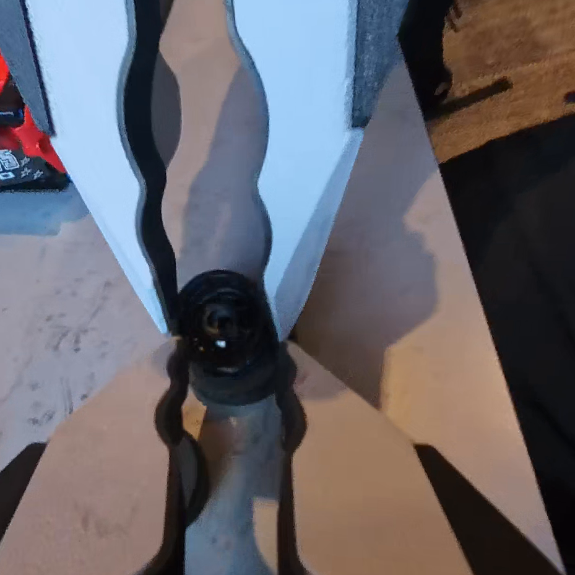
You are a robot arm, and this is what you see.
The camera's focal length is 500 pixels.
The small black wheel at pixel (222, 322) appears at a camera distance of 15.3 cm.
Looking through the camera, the surface at (59, 95) is about 12.8 cm away.
The z-distance from the camera to the surface at (316, 153) is 12.5 cm.
The surface at (59, 315) sits 19.9 cm from the camera.
Of the surface at (87, 544) and the surface at (104, 40), the camera is farther from the surface at (104, 40).
The estimated depth of the surface at (121, 402) from the camera is 9.9 cm.
Relative to the camera, the surface at (290, 41) sits at a depth of 11.7 cm.
